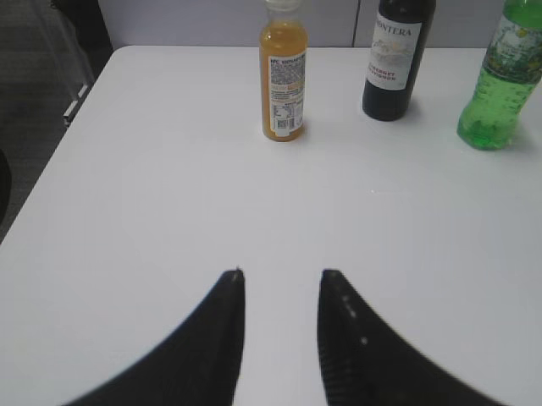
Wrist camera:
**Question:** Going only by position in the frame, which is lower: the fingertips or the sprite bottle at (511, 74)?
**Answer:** the fingertips

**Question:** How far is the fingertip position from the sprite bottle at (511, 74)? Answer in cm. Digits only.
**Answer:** 39.5

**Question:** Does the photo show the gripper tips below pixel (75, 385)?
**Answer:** no

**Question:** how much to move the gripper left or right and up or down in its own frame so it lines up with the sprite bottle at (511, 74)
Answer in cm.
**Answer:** 22.7 right / 3.7 up

